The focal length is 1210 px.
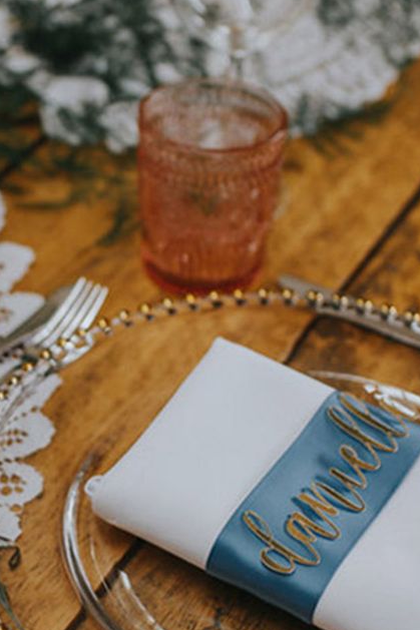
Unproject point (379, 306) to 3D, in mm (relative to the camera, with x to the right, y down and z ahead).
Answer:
(113, -5, 806)

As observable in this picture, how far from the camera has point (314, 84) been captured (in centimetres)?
115

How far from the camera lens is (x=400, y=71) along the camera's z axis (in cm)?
119

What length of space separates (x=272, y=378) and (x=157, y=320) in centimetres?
14

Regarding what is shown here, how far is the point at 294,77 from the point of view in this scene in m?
1.16

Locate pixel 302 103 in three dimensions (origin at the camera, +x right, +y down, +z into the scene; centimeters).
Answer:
(8, -19, 111)

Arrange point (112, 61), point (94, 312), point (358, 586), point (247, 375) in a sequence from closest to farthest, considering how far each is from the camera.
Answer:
point (358, 586)
point (247, 375)
point (94, 312)
point (112, 61)

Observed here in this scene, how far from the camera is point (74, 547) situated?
642mm

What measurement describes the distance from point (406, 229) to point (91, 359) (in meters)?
0.33

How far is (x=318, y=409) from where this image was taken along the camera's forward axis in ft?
2.26

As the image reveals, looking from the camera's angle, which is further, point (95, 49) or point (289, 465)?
point (95, 49)

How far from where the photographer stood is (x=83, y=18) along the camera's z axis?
1.09 m

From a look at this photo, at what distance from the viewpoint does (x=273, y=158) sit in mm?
850

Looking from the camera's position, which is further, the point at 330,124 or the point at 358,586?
the point at 330,124

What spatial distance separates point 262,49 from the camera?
1098mm

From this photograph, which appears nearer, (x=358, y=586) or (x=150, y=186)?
(x=358, y=586)

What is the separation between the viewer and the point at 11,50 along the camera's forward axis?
1103mm

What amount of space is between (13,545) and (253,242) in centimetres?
33

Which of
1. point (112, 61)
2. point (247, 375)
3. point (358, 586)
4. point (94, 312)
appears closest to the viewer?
point (358, 586)

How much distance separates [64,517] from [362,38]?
28.3 inches

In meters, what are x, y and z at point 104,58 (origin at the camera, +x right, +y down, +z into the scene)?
(-0.09, -0.23, 1.09)

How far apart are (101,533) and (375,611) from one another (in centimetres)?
16

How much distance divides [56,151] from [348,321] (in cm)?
34
